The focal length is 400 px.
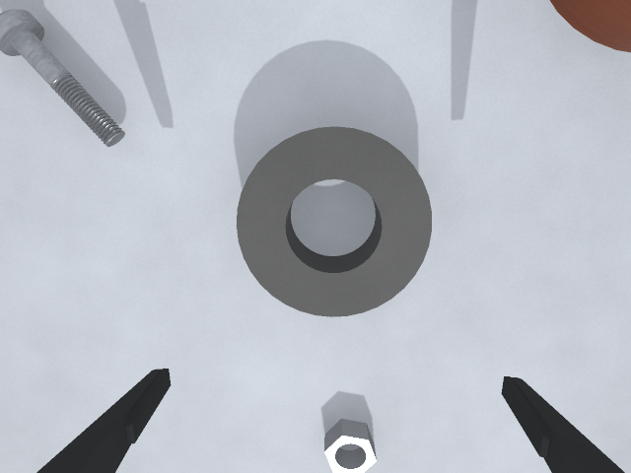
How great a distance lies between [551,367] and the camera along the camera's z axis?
0.540 feet

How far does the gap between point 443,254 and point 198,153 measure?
0.10 m

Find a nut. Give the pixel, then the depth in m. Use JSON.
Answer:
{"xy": [349, 457], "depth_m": 0.174}

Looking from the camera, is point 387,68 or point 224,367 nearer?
point 387,68

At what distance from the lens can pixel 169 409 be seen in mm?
176

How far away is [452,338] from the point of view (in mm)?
163

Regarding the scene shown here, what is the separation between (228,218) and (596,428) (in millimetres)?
179

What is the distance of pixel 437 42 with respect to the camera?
0.14m

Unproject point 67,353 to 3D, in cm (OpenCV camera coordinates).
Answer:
(-10.5, 5.0, 17.0)

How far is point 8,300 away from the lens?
16.5 centimetres

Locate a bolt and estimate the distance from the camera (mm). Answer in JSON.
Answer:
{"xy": [28, 43], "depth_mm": 129}

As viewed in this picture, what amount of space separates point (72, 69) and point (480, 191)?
0.15 m

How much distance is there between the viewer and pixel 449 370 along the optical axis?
166 millimetres

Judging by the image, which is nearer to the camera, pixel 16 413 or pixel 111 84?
pixel 111 84

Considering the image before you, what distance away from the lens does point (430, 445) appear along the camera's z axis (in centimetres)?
17.6

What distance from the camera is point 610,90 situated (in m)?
0.14

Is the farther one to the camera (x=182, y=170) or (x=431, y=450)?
(x=431, y=450)

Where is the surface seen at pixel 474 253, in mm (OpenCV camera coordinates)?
(61, 7, 153)

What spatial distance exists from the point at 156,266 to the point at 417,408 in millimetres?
124
